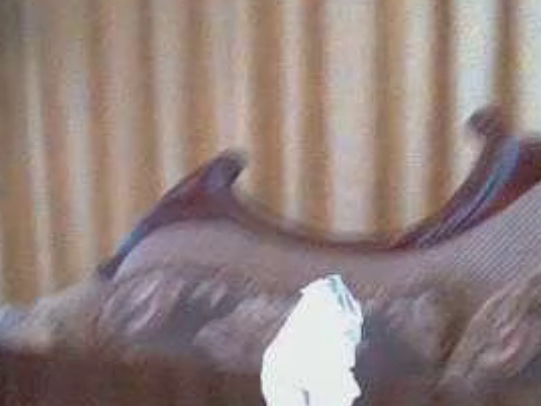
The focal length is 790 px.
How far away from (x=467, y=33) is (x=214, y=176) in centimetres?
79.2

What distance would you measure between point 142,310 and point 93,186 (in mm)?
1059

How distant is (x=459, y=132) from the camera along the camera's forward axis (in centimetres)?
211.4

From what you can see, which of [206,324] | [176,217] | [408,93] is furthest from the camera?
[408,93]

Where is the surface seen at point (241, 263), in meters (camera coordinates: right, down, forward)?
(-0.063, 0.132, 1.696)

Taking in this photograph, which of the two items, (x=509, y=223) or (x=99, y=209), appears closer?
(x=509, y=223)

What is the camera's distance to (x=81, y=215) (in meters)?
2.546

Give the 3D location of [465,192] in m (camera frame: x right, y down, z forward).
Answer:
(0.397, -0.018, 1.634)

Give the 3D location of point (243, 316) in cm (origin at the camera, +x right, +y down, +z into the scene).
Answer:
(-5.3, 22.1, 152.8)

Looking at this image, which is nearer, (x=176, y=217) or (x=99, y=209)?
(x=176, y=217)

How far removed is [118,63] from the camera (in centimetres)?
244.2

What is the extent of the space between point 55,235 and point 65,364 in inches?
82.40

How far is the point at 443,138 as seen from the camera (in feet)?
7.081

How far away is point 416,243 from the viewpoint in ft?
5.477

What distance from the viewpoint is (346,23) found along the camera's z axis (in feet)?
7.227

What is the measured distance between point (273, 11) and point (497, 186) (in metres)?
0.929

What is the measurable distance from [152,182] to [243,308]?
1.010 m

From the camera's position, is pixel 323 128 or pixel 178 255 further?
pixel 323 128

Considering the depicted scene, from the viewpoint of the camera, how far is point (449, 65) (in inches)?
83.75

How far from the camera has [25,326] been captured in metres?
1.507

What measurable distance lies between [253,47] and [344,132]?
1.168 ft

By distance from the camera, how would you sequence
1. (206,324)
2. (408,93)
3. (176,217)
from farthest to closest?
(408,93) → (176,217) → (206,324)

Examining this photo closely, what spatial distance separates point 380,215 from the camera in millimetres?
2235
